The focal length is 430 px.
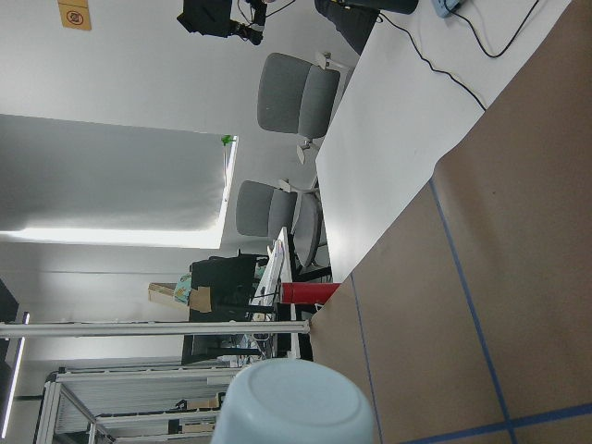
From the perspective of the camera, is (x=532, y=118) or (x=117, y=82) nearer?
(x=532, y=118)

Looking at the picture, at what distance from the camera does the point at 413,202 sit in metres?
0.81

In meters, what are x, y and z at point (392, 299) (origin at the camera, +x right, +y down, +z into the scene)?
(0.195, 0.161, 0.873)

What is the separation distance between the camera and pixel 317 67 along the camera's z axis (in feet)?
7.49

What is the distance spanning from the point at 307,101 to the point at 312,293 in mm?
1420

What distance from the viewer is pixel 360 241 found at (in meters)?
1.29

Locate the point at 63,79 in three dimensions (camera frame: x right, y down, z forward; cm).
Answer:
(-149.3, -90.4, 272.6)

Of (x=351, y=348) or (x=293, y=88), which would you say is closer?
(x=351, y=348)

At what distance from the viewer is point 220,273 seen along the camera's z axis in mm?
2148

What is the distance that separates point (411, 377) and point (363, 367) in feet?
0.71

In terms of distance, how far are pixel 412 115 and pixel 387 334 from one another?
51.8cm

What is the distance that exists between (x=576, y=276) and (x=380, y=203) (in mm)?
718

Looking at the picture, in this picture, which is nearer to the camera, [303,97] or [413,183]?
[413,183]

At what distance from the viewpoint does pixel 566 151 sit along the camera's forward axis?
1.599 ft

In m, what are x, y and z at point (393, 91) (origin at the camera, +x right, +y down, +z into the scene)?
(0.255, -0.342, 1.130)

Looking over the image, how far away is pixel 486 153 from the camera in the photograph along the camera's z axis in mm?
619

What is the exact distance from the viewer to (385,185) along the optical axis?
1.16 meters

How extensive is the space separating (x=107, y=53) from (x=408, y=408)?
2.66 metres

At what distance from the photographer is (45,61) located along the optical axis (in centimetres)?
260.8

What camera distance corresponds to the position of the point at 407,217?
82.8 centimetres

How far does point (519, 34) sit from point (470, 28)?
143mm

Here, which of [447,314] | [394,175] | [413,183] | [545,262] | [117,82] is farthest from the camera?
[117,82]

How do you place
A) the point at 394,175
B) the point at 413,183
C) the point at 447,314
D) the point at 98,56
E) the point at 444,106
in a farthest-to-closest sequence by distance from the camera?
1. the point at 98,56
2. the point at 394,175
3. the point at 413,183
4. the point at 444,106
5. the point at 447,314
